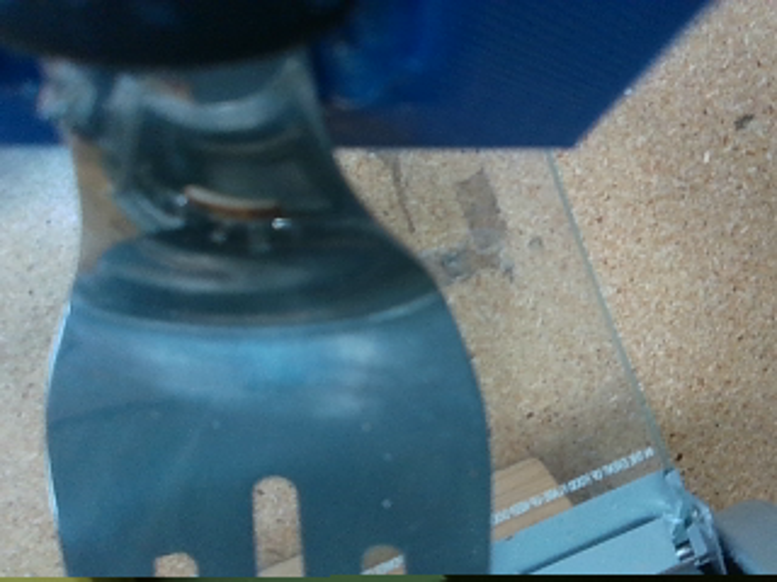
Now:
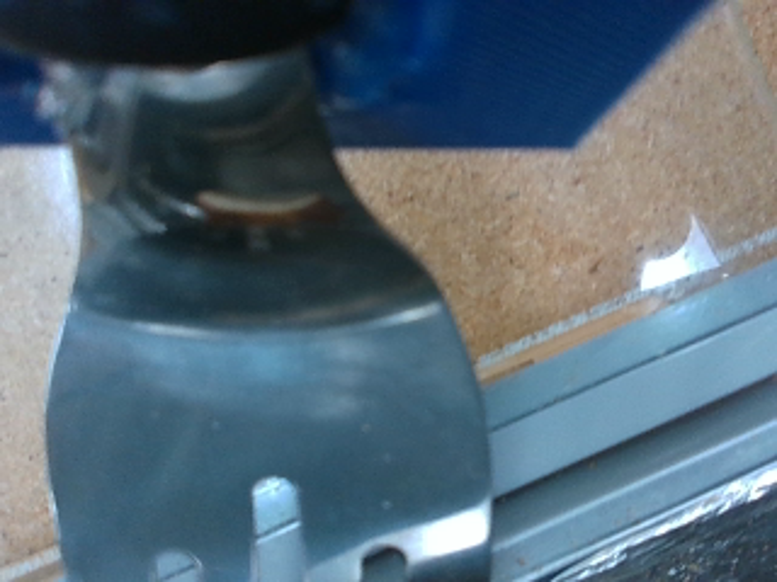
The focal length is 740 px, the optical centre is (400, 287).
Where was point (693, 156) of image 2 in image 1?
[578, 334]
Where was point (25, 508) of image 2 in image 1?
out of view
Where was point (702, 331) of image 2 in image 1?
[555, 553]
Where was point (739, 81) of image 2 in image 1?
[621, 268]
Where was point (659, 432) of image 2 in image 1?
out of view
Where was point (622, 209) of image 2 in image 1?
[513, 381]
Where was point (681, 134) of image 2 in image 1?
[567, 315]
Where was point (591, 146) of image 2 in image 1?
[483, 326]
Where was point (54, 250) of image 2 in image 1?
out of view
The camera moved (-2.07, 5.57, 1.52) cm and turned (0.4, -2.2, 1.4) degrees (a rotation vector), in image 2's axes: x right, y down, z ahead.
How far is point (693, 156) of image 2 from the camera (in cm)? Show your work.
Same point in image 1: (578, 334)
Lens distortion: small
Without the rotation = (578, 334) rotated by (-0.4, 2.2, -1.4) degrees = (610, 335)
Disparity in y = 335 - 156 = 179 px
Pixels from centre = 335 - 287 = 48 px
Depth = (focal length × move down - pixels from centre × move ahead) / disparity = (740 × 5.57 - 48 × 1.52) / 179 = (4121.8 - 72.96) / 179 = 4048.84 / 179 = 22.6 cm
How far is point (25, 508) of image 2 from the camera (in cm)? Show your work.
Same point in image 1: out of view, so can't triangulate
Depth by eye ≈ 22.6 cm
